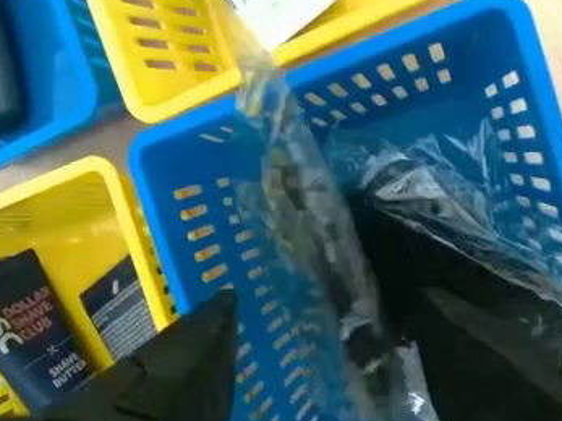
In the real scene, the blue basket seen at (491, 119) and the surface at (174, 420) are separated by 5.2 inches, point to point.
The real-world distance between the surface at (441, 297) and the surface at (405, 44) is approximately 2.5 inches.
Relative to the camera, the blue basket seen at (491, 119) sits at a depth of 6.1 inches.
